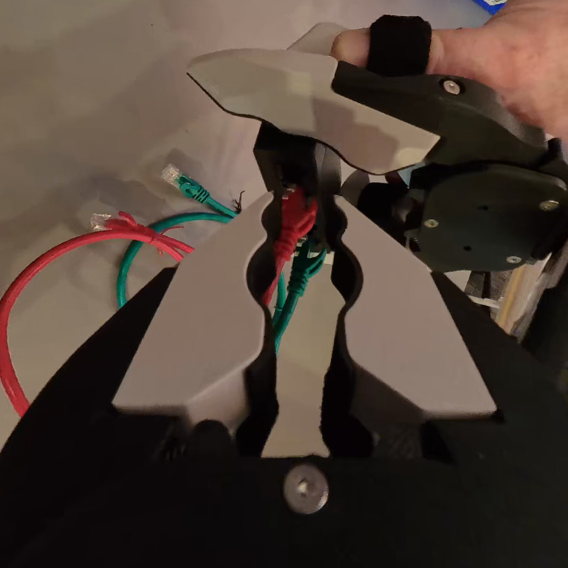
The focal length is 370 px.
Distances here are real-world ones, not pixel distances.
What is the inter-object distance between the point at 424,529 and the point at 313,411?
421 mm

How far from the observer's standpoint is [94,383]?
0.072m

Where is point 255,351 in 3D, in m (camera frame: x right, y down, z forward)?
(-0.005, 0.012, 0.076)

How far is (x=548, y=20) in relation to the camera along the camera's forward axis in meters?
0.113

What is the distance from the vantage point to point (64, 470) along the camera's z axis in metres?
0.061

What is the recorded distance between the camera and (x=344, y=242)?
103 mm

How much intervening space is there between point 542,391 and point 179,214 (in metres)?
0.270

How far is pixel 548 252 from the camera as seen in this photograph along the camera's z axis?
0.484 ft

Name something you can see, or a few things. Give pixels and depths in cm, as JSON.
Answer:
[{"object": "red plug", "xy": [294, 223], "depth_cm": 14.7}, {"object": "switch", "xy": [278, 157], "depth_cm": 13.8}]

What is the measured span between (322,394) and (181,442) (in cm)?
40.6

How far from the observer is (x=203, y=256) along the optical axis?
9.9cm

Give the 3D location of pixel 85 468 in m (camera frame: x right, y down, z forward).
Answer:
(-0.029, 0.026, 0.061)

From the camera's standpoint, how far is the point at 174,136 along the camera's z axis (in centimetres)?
27.5

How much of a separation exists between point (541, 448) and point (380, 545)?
0.031 m

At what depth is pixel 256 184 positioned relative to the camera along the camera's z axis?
328 millimetres
